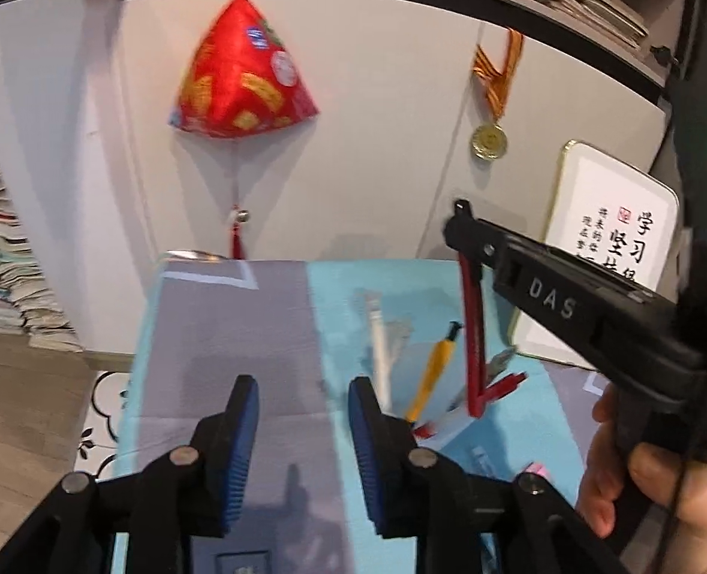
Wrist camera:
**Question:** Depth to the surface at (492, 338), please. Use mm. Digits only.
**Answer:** 395

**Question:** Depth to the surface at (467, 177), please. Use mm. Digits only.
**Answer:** 615

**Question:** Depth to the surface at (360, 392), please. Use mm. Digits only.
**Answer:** 114

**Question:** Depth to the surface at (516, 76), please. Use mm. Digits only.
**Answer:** 480

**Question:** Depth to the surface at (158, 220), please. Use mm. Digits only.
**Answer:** 586

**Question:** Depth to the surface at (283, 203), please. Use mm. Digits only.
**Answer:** 608

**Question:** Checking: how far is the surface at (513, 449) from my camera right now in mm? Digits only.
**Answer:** 301

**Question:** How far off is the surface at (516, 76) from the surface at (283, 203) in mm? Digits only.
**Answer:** 451

